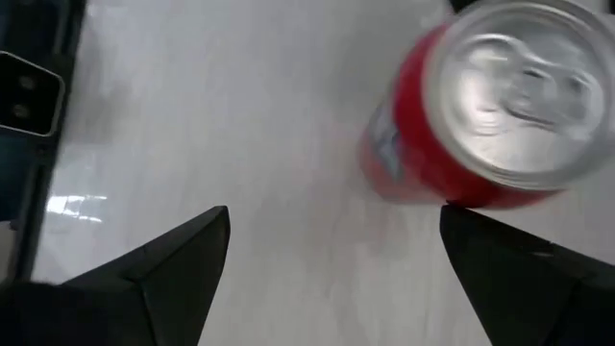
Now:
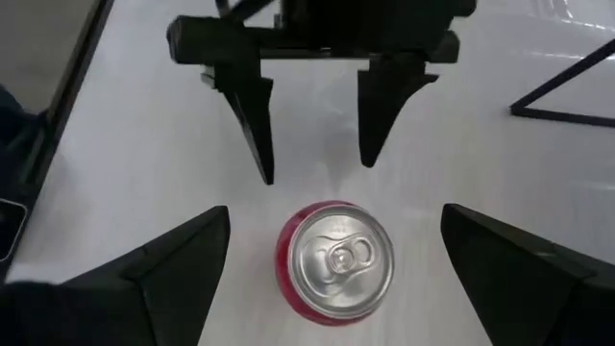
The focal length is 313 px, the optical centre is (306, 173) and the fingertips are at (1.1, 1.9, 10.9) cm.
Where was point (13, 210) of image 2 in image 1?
[46, 77]
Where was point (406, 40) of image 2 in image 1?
out of view
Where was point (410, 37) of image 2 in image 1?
out of view
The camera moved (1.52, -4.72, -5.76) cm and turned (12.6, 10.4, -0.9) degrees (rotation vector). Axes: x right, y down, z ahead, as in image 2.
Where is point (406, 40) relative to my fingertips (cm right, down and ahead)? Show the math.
Same point in image 1: out of view, so can't triangulate
Depth by eye ≈ 13.8 cm
Right of the camera = (x - centre x) * depth / focal length = (406 - 306) * 13.8 / 313 = 4.4 cm
Down from the camera = (y - centre y) * depth / focal length = (40 - 173) * 13.8 / 313 = -5.9 cm
Offset = (right, down, depth) - fingertips = (4.4, -5.9, 13.8) - (1.1, 1.9, 10.9) = (3.3, -7.8, 2.9) cm
Between the fingers? no
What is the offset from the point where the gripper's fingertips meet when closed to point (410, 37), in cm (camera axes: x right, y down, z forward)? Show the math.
Same point in image 1: out of view, so can't triangulate
Depth by eye ≈ 13.7 cm
Right of the camera = (x - centre x) * depth / focal length = (410 - 306) * 13.7 / 313 = 4.6 cm
Down from the camera = (y - centre y) * depth / focal length = (37 - 173) * 13.7 / 313 = -6.0 cm
Offset = (right, down, depth) - fingertips = (4.6, -6.0, 13.7) - (1.1, 1.9, 10.9) = (3.5, -7.9, 2.8) cm
Between the fingers? no
